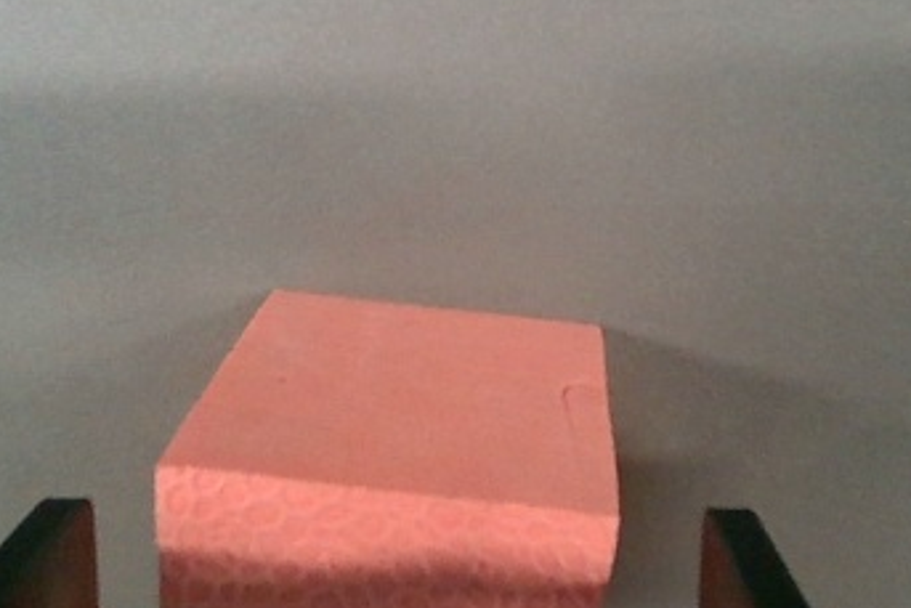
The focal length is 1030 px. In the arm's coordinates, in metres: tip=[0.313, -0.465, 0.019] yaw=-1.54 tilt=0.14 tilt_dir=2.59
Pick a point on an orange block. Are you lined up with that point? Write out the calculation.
Orange block: pixel (394, 505)
Spot straight below the gripper: (400, 559)
Error right in the image ≈ 0.005 m
Error up in the image ≈ 0.027 m
Image right, in the arm's axes = (cos(yaw), sin(yaw)) = (cos(-1.54), sin(-1.54)) = (0.031, -1.000)
Image up, in the arm's axes = (-sin(yaw), cos(yaw)) = (1.000, 0.031)
Move = error right × image right + error up × image up = 0.005 × (0.031, -1.000) + 0.027 × (1.000, 0.031) = (0.027, -0.004) m
New position = tip + move = (0.313, -0.465) + (0.027, -0.004) = (0.340, -0.469) m
Distance to move = √(0.027² + (-0.004)²) = 0.027 m
Lined up (within 0.02 m)? 0.027 ≥ 0.02, so no
